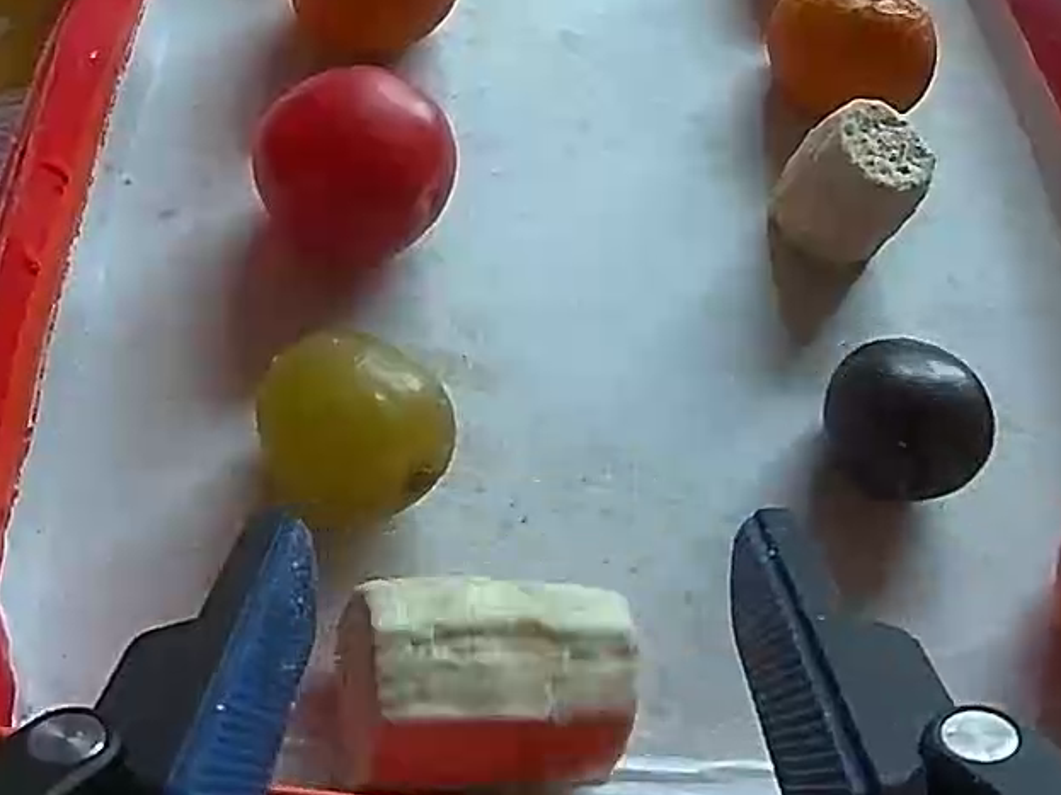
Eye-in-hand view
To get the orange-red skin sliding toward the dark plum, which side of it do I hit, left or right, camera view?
left
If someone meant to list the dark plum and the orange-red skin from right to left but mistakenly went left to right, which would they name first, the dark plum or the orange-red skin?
the orange-red skin
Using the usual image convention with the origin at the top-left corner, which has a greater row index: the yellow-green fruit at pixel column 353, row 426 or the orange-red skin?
the orange-red skin
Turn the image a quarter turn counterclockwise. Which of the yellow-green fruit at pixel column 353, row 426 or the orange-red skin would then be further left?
the yellow-green fruit
